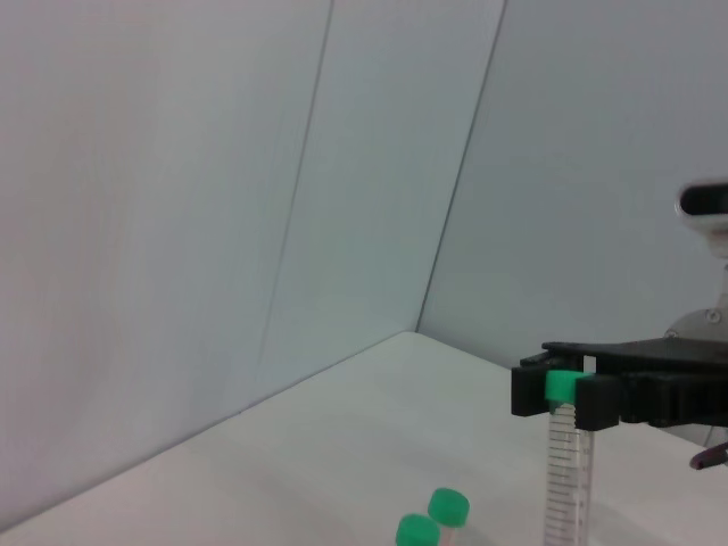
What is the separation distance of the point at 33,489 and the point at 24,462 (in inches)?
1.00

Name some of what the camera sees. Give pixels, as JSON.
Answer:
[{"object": "tube", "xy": [570, 485]}]

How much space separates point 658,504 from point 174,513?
1.464 ft

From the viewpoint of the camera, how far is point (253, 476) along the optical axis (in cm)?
53.2

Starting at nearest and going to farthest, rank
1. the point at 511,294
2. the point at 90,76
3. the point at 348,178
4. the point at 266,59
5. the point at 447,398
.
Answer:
1. the point at 90,76
2. the point at 266,59
3. the point at 348,178
4. the point at 447,398
5. the point at 511,294

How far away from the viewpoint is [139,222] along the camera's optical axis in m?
0.426

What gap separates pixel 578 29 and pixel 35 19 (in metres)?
0.642

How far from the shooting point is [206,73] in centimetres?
43.0

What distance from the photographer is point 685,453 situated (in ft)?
2.562

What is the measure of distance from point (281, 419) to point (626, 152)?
488 millimetres

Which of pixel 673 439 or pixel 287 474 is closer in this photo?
pixel 287 474

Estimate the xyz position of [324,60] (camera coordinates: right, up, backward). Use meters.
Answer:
(-0.024, 0.166, -0.537)

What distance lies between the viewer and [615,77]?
2.575 feet

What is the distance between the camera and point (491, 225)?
879 mm

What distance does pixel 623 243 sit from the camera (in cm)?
80.7

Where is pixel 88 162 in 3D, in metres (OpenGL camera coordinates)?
(-0.144, 0.061, -0.377)

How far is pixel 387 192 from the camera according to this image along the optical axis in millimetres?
717

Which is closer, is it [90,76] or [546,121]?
[90,76]
